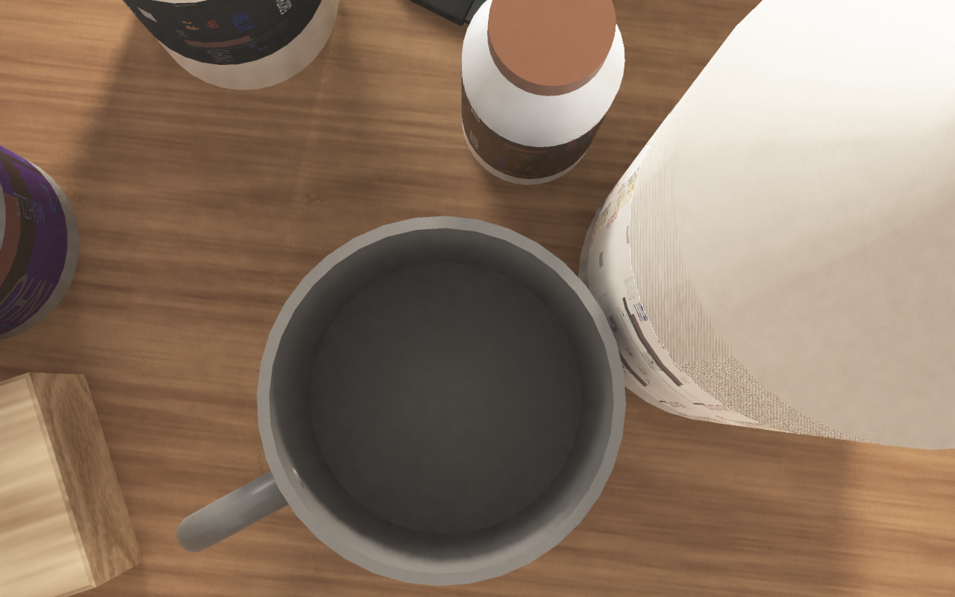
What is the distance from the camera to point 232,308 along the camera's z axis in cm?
50.6

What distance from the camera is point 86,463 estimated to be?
46.8cm

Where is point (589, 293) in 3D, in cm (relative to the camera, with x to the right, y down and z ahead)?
(2.8, -0.1, 39.6)

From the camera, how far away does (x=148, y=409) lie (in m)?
0.504

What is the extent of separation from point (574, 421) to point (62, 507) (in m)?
0.158

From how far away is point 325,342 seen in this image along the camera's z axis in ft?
1.645

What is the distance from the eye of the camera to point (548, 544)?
0.393m

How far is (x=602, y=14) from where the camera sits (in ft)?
1.234

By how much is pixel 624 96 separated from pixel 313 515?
7.36 inches

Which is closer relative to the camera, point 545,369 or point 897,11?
point 897,11

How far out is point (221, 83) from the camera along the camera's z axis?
0.502 meters

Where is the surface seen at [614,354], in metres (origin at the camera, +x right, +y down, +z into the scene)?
(0.034, 0.014, 0.395)

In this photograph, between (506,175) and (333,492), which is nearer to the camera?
(333,492)

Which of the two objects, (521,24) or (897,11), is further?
(521,24)

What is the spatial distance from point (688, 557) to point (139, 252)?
19.7 cm

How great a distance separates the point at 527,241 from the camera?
39.7cm
